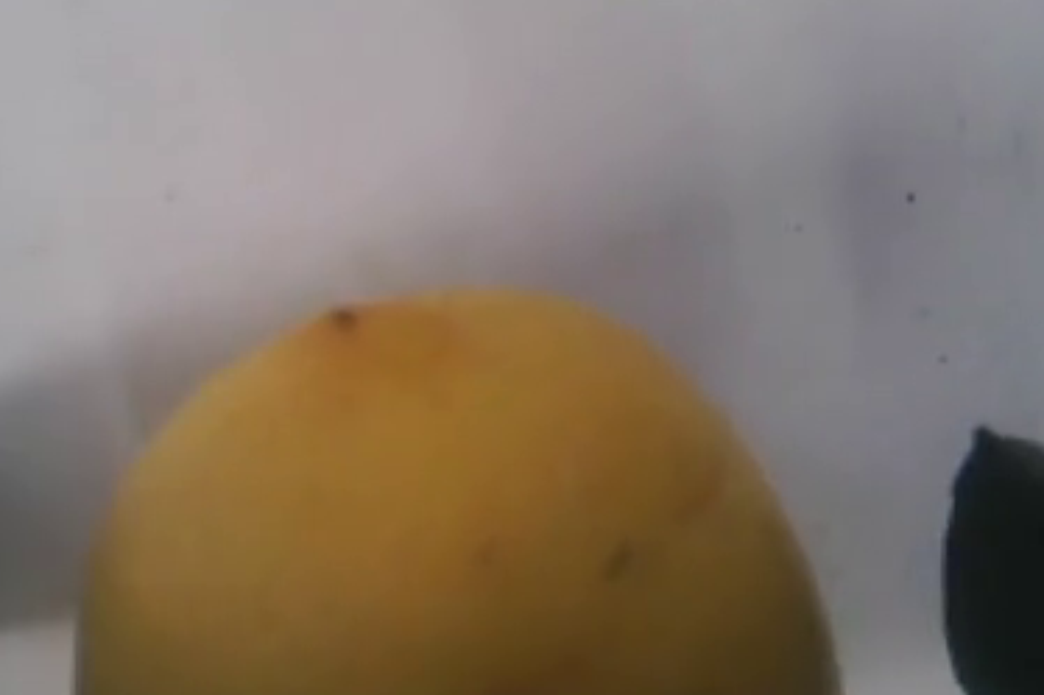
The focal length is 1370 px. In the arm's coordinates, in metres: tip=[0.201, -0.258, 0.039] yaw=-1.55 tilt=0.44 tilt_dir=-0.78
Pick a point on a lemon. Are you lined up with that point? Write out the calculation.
Lemon: at (467, 612)
Where the gripper would land: (438, 538)
Offset right in the picture: about -0.011 m, after correcting for the viewing angle (in raw pixels, the point is right of the landing spot)
Offset up in the picture: about 0.008 m, after correcting for the viewing angle (in raw pixels, the point is below the landing spot)
Picture right, in the arm's axes = (cos(yaw), sin(yaw)) = (cos(-1.55), sin(-1.55)) = (0.021, -1.000)
Picture up, in the arm's axes = (-sin(yaw), cos(yaw)) = (1.000, 0.021)
Move = offset right * picture right + offset up * picture up = -0.011 * (0.021, -1.000) + 0.008 * (1.000, 0.021) = (0.008, 0.011) m
Goal = tip + move = (0.201, -0.258) + (0.008, 0.011) = (0.209, -0.247) m
Distance to move = sqrt(0.008^2 + 0.011^2) = 0.014 m
Lined up (within 0.02 m)? 0.014 < 0.02, so yes
